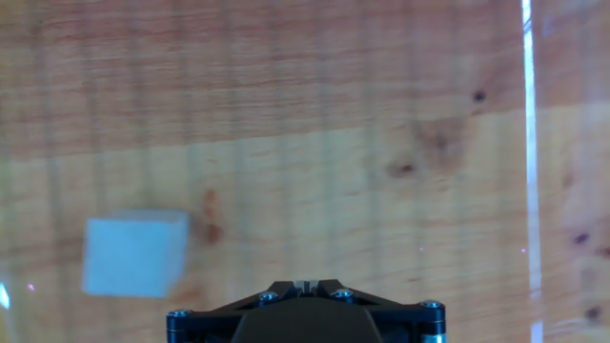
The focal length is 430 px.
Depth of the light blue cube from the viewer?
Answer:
The light blue cube has a depth from the camera of 32.5 cm.
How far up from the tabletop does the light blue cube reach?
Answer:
As it sits, the light blue cube is 6.3 cm tall.
